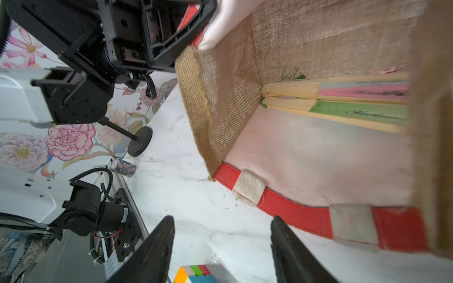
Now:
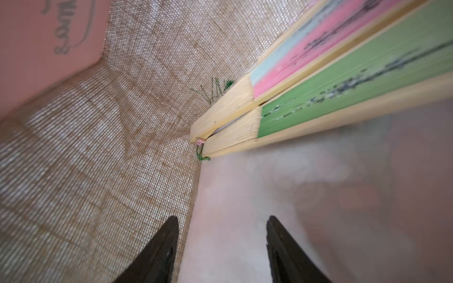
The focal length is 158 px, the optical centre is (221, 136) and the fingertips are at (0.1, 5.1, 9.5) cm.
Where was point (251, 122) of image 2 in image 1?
[308, 103]
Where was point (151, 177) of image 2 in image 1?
[238, 93]
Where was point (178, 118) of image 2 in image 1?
[257, 72]
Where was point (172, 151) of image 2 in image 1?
[251, 88]
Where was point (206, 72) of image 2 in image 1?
[295, 60]
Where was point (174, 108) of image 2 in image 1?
[259, 65]
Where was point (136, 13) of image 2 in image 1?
[292, 4]
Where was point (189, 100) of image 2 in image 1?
[272, 67]
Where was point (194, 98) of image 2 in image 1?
[275, 68]
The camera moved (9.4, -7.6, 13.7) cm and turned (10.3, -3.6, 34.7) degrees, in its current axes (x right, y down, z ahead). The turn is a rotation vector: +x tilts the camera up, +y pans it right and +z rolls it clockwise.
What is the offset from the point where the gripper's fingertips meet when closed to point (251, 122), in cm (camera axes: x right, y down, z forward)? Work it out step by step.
In image 1: (308, 103)
Lens distortion: small, but non-square pixels can throw off triangulation
Estimated depth ≈ 13.4 cm
Right of the camera = (x − centre x) × depth ÷ focal length = (251 − 221) × 13.4 ÷ 158 = 2.5 cm
Down from the camera = (y − centre y) × depth ÷ focal length = (122 − 136) × 13.4 ÷ 158 = -1.2 cm
Offset = (right, down, depth) − fingertips = (2.5, -1.2, 13.4) − (0.1, 5.1, 9.5) = (2.4, -6.3, 3.9) cm
Would the fingertips close on that exact spot? no
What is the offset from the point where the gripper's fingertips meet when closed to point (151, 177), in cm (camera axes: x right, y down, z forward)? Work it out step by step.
In image 1: (238, 93)
Lens distortion: small
Without the rotation = (238, 93) rotated by (-10.3, 3.6, -34.7) degrees = (228, 116)
Parallax in x = 228 − 151 = 77 px
Pixels from centre = 228 − 221 = 7 px
Depth = (focal length × move right − pixels from centre × move ahead) ÷ parallax = (158 × 9.4 − 7 × 13.7) ÷ 77 = (1485.2 − 95.9) ÷ 77 = 1389.3 ÷ 77 = 18.0 cm
Right of the camera ≈ -8.0 cm
Down from the camera ≈ 4.4 cm
Offset = (right, down, depth) − fingertips = (-8.0, 4.4, 18.0) − (0.1, 5.1, 9.5) = (-8.1, -0.7, 8.5) cm
Would the fingertips close on that exact spot? no
